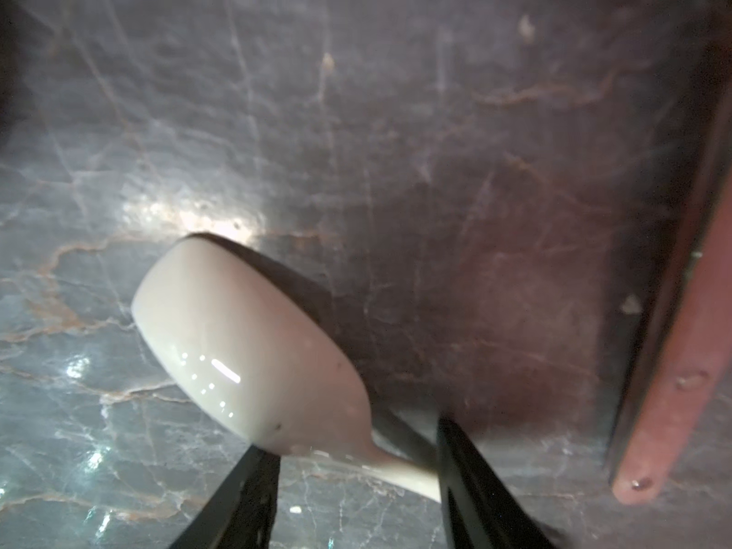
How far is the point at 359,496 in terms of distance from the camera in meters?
0.114

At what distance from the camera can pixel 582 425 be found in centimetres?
9.7

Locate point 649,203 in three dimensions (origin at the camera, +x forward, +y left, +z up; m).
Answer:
(0.063, -0.057, 0.013)

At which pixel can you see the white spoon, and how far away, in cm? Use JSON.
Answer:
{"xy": [233, 341], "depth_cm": 6.5}

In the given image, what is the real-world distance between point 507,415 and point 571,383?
0.77 inches

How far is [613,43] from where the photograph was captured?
0.164 feet

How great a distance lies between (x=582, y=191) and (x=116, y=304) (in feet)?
0.344

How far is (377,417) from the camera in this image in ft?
0.306

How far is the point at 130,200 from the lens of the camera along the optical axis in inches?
2.36

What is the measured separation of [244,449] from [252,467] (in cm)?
2.6

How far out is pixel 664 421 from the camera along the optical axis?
0.081 m

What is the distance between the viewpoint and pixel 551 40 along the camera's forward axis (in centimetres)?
5.0

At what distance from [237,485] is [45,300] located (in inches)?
2.40

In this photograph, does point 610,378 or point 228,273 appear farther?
point 610,378

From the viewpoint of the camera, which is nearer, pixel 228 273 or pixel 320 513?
pixel 228 273

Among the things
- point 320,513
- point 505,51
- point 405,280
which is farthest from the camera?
point 320,513

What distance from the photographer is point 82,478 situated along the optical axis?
107 millimetres

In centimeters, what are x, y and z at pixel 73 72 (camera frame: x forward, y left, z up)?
(4.9, 4.9, 3.1)
